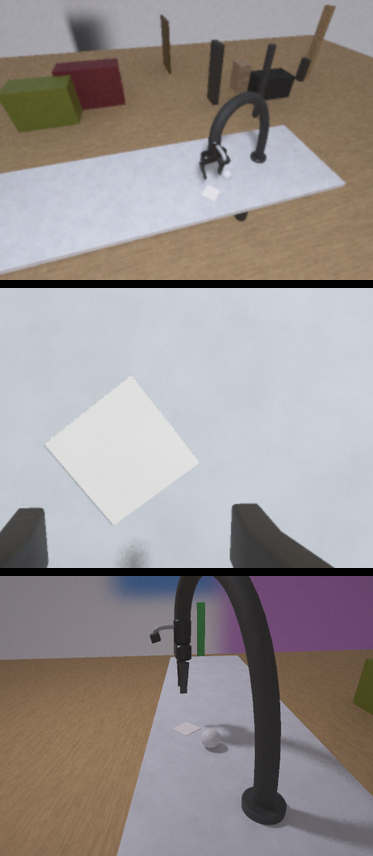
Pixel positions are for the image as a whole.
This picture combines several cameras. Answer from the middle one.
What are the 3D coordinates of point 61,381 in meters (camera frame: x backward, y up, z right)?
(-0.286, 0.029, -0.077)

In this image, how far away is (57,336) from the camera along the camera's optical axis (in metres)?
0.28

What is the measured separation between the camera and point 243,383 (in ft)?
0.97

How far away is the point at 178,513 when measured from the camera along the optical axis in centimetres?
31.1

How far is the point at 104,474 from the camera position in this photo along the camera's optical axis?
29.8 cm

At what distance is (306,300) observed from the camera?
29.0 cm

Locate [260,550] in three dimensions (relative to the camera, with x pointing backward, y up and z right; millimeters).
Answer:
(-134, -34, 20)

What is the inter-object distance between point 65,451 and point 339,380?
175 millimetres

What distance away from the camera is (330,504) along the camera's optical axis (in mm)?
319

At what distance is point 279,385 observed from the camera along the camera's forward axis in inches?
11.78

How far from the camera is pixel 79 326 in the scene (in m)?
0.28
